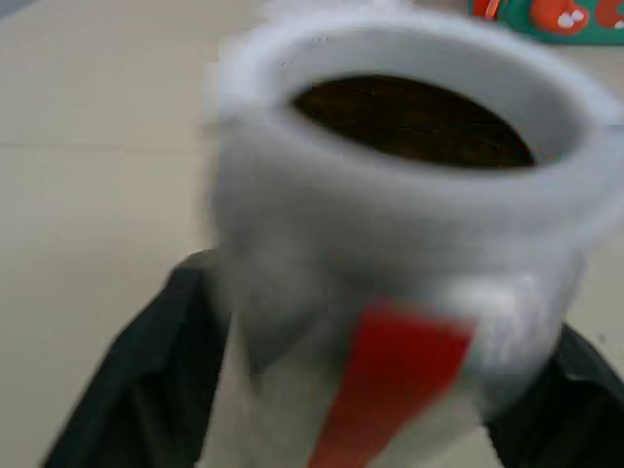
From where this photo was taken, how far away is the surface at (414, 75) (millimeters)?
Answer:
Roughly 65mm.
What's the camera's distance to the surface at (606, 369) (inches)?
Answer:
Maybe 2.5in.
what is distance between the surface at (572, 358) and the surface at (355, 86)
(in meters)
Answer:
Best guess: 0.060m.
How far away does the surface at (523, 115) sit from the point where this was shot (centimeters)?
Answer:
About 6.3cm from the camera.
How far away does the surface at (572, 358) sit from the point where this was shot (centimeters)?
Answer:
About 6.5cm.
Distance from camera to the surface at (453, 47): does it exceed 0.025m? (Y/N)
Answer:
Y
